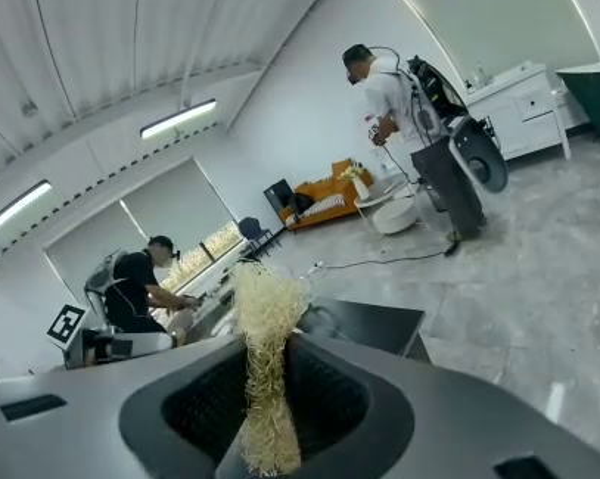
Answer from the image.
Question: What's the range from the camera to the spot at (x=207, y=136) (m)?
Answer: 4.242 m.

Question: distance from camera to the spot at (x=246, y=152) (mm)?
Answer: 4624 mm.

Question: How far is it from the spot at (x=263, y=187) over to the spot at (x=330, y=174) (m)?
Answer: 1.914 m.

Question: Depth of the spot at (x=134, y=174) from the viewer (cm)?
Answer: 340.6 cm.

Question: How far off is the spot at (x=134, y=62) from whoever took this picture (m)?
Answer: 1.457 m.

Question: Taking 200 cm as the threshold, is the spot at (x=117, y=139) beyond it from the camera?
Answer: Yep.

